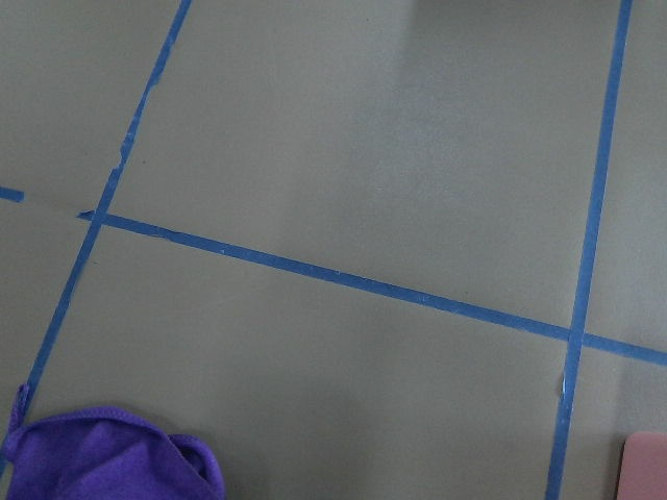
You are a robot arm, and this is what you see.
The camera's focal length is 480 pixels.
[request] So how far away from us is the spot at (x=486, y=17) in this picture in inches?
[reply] 17.5 inches
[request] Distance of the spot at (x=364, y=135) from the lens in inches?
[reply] 16.6 inches
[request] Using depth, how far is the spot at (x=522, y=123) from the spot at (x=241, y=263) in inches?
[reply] 10.7 inches
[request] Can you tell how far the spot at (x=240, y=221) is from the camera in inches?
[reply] 16.1 inches
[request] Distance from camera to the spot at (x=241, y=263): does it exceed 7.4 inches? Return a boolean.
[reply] true
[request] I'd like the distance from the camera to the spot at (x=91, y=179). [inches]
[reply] 16.6 inches
